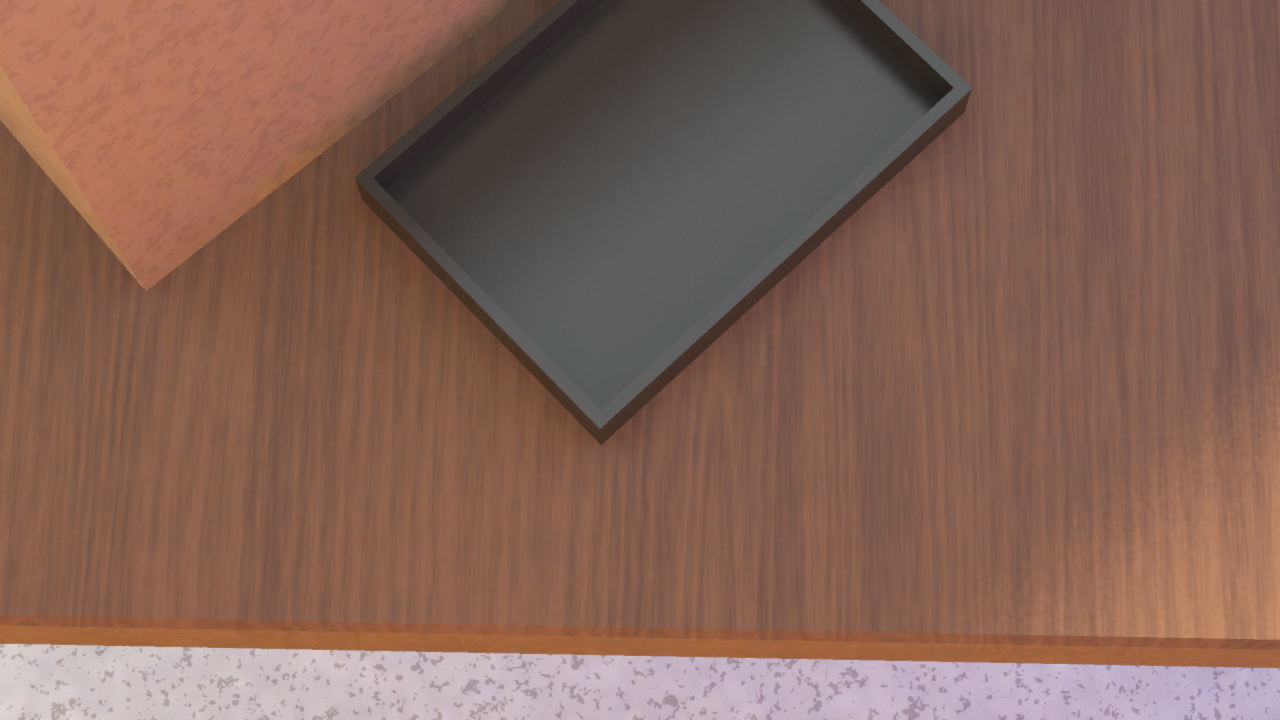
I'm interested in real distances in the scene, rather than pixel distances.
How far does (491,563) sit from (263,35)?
132mm

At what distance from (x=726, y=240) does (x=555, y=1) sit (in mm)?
76

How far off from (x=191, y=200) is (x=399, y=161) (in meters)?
0.051

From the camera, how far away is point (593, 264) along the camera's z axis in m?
0.578

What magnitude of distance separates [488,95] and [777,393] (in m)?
0.101

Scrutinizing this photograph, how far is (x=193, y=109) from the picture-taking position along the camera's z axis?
1.710 ft

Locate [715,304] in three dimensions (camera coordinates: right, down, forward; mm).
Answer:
(18, -13, 575)

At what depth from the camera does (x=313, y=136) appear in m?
0.578

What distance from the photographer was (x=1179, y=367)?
574 mm

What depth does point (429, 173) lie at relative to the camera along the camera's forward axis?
0.585 metres

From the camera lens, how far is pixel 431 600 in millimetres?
559

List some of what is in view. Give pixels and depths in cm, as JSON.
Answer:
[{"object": "tray", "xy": [654, 175], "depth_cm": 58.4}]

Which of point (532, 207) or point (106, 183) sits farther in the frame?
point (532, 207)

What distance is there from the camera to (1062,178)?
0.587 m

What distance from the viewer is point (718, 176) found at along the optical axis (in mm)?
584

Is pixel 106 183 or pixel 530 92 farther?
pixel 530 92

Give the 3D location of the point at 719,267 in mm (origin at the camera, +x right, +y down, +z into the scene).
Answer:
(19, -22, 578)
